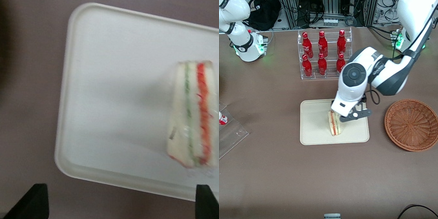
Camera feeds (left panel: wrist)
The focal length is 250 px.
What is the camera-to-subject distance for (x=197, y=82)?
1.113 ft

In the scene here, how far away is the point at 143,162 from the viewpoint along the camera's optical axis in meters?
0.40

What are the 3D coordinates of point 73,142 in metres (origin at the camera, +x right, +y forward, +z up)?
(-0.054, 0.405, -0.052)

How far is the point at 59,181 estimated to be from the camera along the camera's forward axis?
43.3 centimetres

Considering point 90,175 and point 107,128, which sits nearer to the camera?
point 107,128

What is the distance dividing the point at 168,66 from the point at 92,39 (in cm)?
11.1

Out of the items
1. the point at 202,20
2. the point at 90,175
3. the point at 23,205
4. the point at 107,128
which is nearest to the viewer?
the point at 23,205

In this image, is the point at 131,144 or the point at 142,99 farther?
the point at 131,144

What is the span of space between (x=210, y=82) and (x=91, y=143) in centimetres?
20.1

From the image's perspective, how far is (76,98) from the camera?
0.38m

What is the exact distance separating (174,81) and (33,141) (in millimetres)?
241

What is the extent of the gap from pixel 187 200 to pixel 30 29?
14.06 inches

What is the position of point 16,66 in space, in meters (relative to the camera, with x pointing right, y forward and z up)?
(-0.134, 0.384, 0.062)

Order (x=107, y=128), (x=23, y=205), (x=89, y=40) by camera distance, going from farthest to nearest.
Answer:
(x=107, y=128) > (x=89, y=40) > (x=23, y=205)

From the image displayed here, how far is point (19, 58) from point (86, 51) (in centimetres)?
10.0

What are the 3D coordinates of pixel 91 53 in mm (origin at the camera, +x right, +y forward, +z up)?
(-24, 358, 79)

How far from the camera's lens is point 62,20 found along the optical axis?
35.4 cm

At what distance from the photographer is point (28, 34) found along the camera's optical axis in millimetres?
367

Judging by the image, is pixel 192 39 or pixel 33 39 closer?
pixel 192 39

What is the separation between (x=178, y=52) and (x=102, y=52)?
10.5 cm

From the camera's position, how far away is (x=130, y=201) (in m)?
0.42

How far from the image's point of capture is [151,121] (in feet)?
1.23

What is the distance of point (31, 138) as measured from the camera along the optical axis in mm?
417
